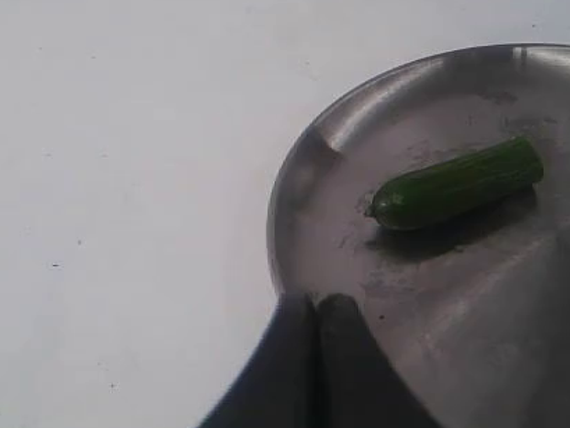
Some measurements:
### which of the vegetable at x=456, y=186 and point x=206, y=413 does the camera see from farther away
vegetable at x=456, y=186

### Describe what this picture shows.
A piece of green cucumber lies on a round metal plate on a white surface, with a dark gripper at the bottom edge.

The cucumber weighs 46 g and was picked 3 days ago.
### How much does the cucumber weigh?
The cucumber weighs 46 g.

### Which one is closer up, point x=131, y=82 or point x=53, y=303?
point x=53, y=303

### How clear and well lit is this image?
The image is a bit soft and grainy, with dull lighting.

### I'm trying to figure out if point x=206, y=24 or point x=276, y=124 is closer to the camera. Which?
point x=276, y=124

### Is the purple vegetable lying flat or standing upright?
It's green, not purple, and lying flat.

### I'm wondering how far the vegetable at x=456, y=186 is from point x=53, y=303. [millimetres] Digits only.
184

